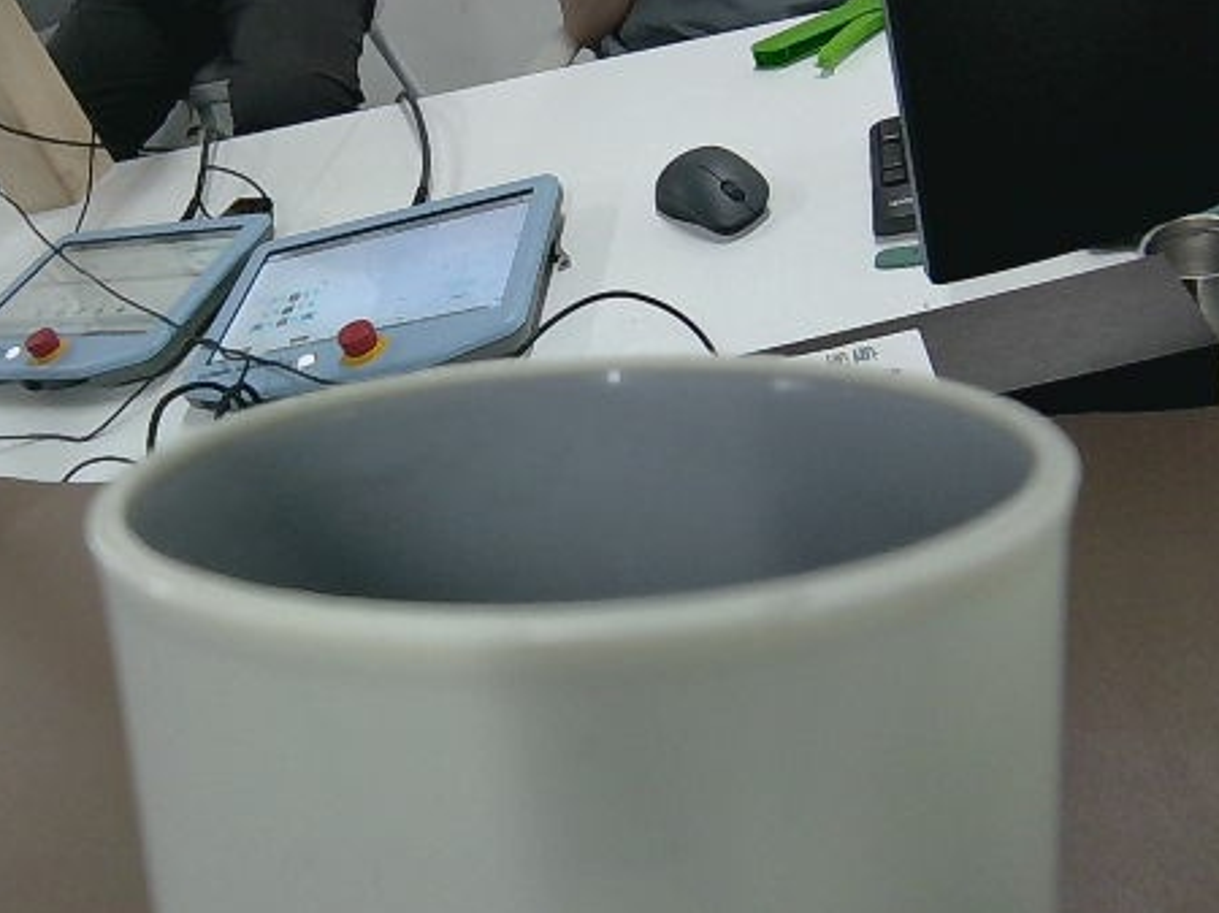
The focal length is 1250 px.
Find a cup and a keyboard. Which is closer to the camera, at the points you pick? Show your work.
Cup: pixel (556, 684), depth ≈ 8.4 cm
Keyboard: pixel (887, 218), depth ≈ 86.6 cm
Compare the depths: 8.4 < 86.6
Closer: cup
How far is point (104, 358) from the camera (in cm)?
108.0
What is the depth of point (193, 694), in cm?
9.3
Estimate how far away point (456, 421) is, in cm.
14.8
